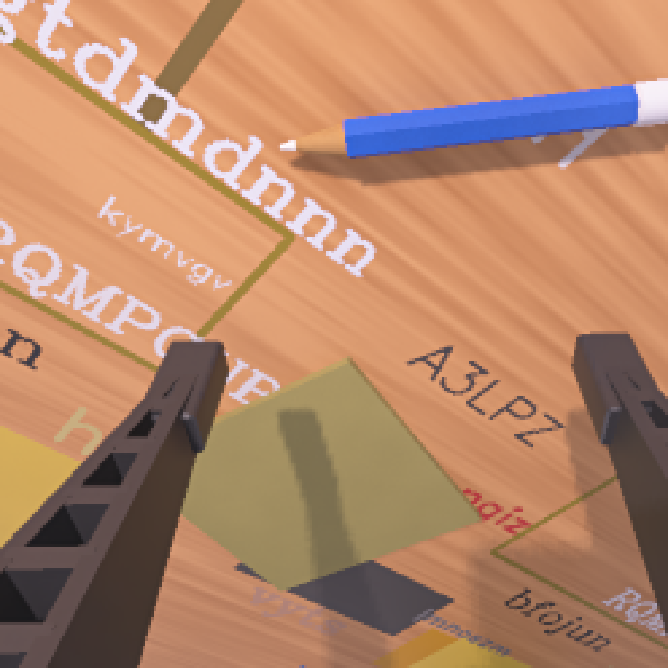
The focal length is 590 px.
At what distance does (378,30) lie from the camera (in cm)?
12.2

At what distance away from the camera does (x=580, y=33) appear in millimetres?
118

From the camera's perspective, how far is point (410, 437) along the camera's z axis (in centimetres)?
20.2

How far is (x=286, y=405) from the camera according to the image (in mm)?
195

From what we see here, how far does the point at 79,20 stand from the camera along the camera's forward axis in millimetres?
126

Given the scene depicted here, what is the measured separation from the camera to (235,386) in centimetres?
19.5

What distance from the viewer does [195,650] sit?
30.9cm

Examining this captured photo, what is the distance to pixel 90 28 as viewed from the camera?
127 millimetres
